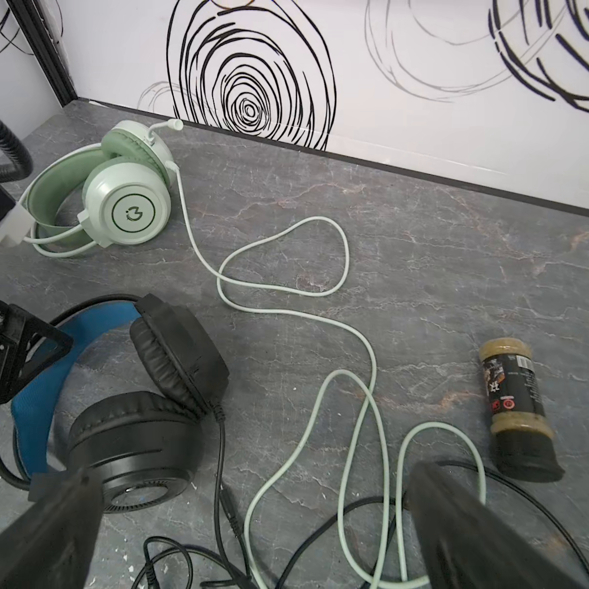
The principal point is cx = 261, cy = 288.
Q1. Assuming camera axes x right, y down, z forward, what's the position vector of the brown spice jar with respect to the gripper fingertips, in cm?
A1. (21.6, 3.8, 17.2)

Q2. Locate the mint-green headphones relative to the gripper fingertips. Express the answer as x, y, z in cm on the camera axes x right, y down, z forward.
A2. (-15.0, -15.2, 29.2)

